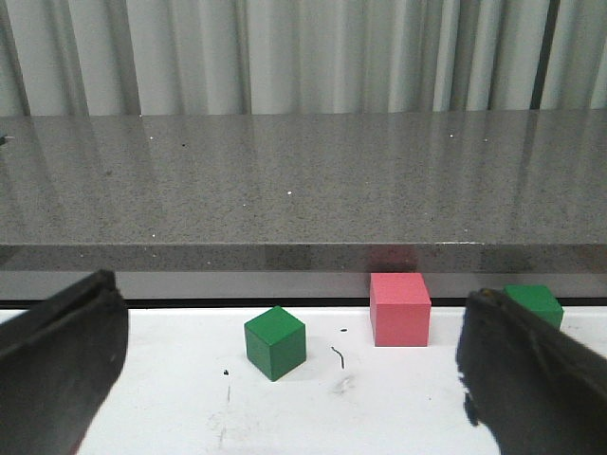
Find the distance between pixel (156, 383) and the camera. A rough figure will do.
Close to 19 in.
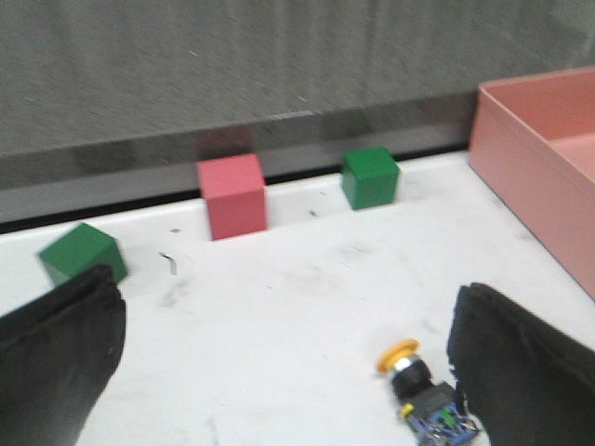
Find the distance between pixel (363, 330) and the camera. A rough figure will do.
Close to 15 in.
